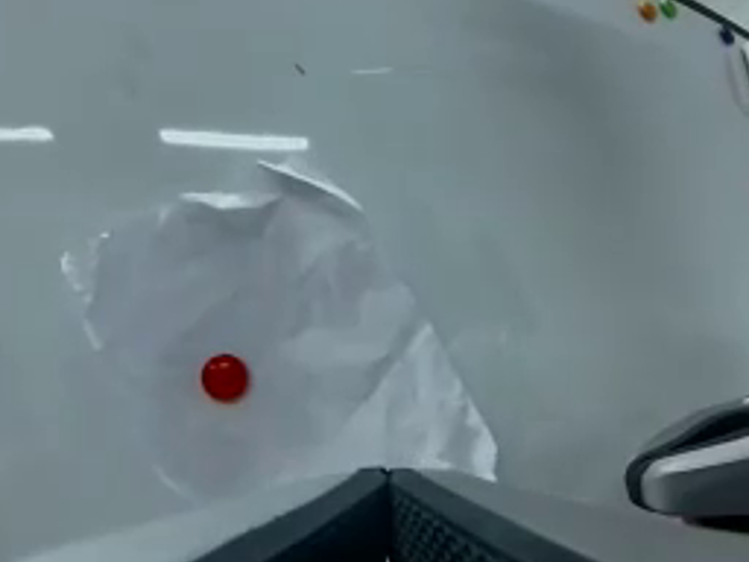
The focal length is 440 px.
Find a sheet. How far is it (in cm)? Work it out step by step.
Position in the image: (285, 320)
Opposite edges: (141, 436), (410, 292)
Size in pixels = sqrt((410 - 141)^2 + (436 - 292)^2) = 305 px
True size ≈ 20.9 cm
Depth = focal length * true size / size in pixels = 440 * 20.9 / 305 = 30.2 cm
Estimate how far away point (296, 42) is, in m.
0.350
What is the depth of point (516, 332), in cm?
34.9
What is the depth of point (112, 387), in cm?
26.1
